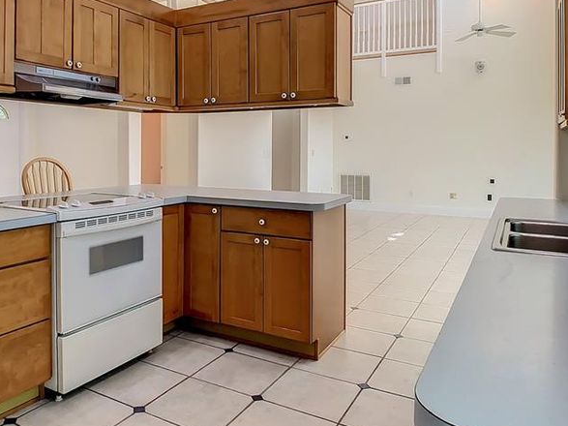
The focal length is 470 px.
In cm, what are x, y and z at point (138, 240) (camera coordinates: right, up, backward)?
(-83, -16, -264)

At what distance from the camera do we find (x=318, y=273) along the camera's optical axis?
288 centimetres

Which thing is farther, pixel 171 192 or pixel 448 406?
pixel 171 192

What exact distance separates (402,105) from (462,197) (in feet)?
6.51

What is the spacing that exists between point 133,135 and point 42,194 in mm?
2295

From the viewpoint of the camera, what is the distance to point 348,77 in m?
3.36

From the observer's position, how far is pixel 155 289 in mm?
2820

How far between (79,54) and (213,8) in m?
1.11

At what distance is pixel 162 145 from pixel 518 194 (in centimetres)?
612

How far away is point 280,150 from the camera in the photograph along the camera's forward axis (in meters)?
7.76

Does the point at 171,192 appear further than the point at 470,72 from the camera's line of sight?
No

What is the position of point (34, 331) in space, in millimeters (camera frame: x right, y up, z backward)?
(-1172, -558, -2136)

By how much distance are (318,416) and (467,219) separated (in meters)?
7.07

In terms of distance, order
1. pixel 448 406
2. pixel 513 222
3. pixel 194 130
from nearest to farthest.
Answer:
pixel 448 406
pixel 513 222
pixel 194 130

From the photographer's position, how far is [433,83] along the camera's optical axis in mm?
8960

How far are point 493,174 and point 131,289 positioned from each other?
25.1ft

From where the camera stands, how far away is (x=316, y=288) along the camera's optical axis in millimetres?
2861

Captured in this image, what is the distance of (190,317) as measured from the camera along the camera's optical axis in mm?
3241

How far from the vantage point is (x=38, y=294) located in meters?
2.13

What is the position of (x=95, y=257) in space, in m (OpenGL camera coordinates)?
(-0.97, -0.23, -2.35)

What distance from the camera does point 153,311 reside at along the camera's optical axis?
2.80 metres

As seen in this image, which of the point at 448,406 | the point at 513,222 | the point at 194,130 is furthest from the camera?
the point at 194,130

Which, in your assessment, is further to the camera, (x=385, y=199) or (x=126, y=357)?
(x=385, y=199)
